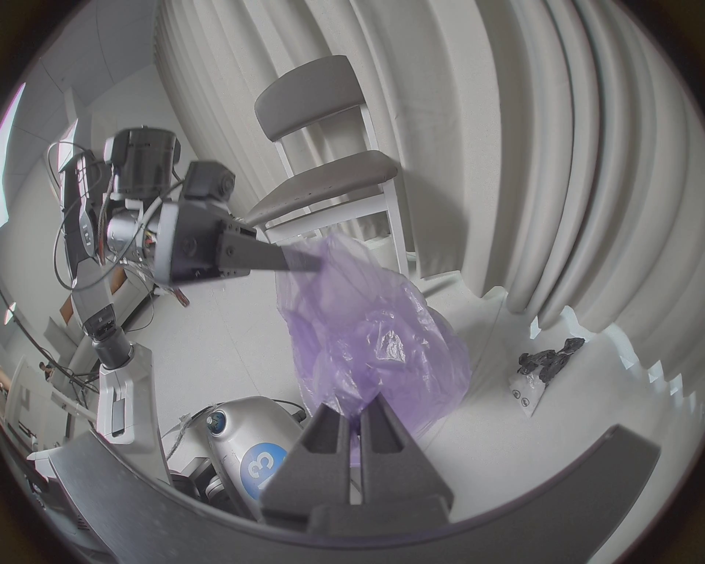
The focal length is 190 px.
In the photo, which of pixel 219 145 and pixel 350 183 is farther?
pixel 219 145

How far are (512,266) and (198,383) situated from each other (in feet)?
4.25

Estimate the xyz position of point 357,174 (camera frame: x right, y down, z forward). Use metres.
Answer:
(0.009, -0.217, 0.353)

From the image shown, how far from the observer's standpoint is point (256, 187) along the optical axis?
1.18 m

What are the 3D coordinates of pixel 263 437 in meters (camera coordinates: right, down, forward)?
(-0.144, 0.250, 0.234)

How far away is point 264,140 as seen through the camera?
769 millimetres

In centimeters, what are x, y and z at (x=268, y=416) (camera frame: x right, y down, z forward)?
(-14.9, 23.7, 27.4)

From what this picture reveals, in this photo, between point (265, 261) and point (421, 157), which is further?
point (421, 157)

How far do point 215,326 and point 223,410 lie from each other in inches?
31.77

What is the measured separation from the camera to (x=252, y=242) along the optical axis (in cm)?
11.3

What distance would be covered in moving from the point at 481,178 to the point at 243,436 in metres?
0.68

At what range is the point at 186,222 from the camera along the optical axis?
0.09 metres

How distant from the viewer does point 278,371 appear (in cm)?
60.3

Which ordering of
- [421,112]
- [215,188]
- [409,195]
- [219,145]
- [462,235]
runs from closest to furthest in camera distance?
1. [215,188]
2. [421,112]
3. [409,195]
4. [462,235]
5. [219,145]

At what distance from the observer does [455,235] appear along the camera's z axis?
53.9 centimetres

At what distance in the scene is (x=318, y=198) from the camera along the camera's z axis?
1.210 feet

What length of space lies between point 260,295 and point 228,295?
31.6cm

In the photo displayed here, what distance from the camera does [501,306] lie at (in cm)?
50.7

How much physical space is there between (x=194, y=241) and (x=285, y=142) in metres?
0.84

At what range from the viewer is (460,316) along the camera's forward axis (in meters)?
0.54

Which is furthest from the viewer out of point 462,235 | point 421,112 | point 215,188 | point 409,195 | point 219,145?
point 219,145

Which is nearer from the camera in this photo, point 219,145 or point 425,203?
point 425,203

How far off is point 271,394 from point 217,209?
63.0cm
